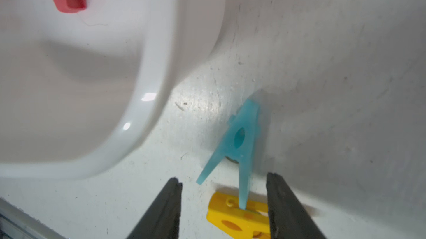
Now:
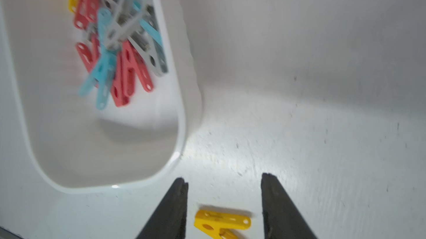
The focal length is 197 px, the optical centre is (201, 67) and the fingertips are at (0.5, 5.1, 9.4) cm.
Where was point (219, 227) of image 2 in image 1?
[252, 229]
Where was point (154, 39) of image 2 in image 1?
out of view
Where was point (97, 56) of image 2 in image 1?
out of view
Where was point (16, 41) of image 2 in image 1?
out of view
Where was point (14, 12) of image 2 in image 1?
out of view
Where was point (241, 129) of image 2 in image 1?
[309, 51]
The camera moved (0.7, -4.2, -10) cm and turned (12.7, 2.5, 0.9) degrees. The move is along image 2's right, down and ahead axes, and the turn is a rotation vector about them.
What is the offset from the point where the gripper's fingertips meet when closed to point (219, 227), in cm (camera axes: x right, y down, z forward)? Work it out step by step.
Same point in image 1: (252, 229)
Lens distortion: small
With the camera's turn undone = (252, 229) rotated by (-12.7, -2.5, -0.9) degrees = (258, 316)
Parallax in y = 316 - 227 = 89 px
Pixels from centre = 316 - 67 = 249 px
Depth = (focal length * move down - pixels from centre * move ahead) / parallax = (197 * (-4.2) - 249 * (-10)) / 89 = (-827.4 - (-2490)) / 89 = 1662.6 / 89 = 18.7 cm
Right of the camera ≈ 1.7 cm
Down from the camera ≈ 14.2 cm
From the fingertips = (right, down, depth) - fingertips = (1.7, 14.2, 18.7) - (0.5, 5.1, 9.4) = (1.2, 9.1, 9.3) cm
Would the fingertips close on that exact spot? no
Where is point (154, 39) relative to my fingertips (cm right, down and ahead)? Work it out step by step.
Same point in image 1: out of view, so can't triangulate
Depth ≈ 18.9 cm
Right of the camera ≈ -4.5 cm
Down from the camera ≈ -2.5 cm
From the fingertips = (right, down, depth) - fingertips = (-4.5, -2.5, 18.9) - (0.5, 5.1, 9.4) = (-5.0, -7.6, 9.5) cm
Would the fingertips close on that exact spot? no
